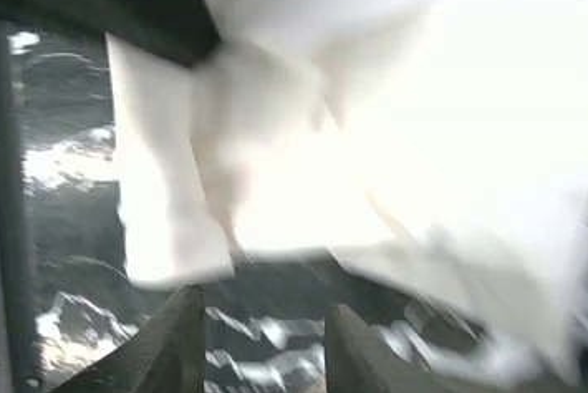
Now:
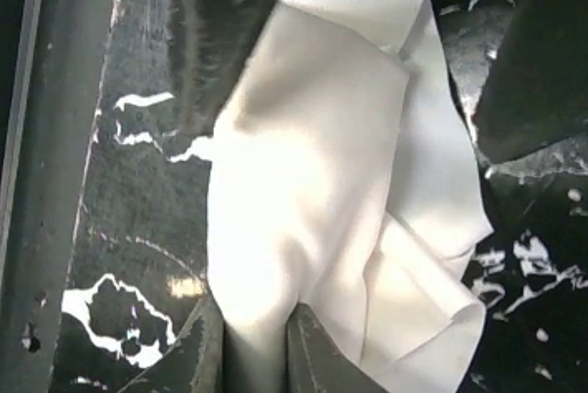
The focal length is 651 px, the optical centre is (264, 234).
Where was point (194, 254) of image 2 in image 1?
[115, 255]
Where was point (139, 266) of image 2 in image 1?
[82, 279]
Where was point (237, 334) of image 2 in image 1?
moved
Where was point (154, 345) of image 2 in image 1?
[108, 339]
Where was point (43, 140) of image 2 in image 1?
[6, 213]
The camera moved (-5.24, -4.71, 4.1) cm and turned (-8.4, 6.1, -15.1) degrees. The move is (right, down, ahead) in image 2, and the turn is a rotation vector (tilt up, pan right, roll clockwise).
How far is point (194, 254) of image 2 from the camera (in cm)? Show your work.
Same point in image 1: (115, 255)
Lens distortion: small
Without the rotation = (115, 255) rotated by (8.4, -6.1, 15.1) degrees = (51, 109)
Parallax in y = 109 - 254 = -145 px
Pixels from centre = 109 - 234 = -125 px
Depth = (focal length * move down - pixels from centre * move ahead) / parallax = (651 * (-4.71) - (-125) * 4.1) / (-145) = (-3066.21 - (-512.5)) / (-145) = -2553.71 / (-145) = 17.6 cm
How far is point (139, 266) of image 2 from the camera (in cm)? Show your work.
Same point in image 1: (82, 279)
Lens distortion: small
Without the rotation = (82, 279) rotated by (8.4, -6.1, 15.1) degrees = (11, 124)
Parallax in y = 124 - 266 = -142 px
Pixels from centre = 124 - 234 = -110 px
Depth = (focal length * move down - pixels from centre * move ahead) / parallax = (651 * (-4.71) - (-110) * 4.1) / (-142) = (-3066.21 - (-451)) / (-142) = -2615.21 / (-142) = 18.4 cm
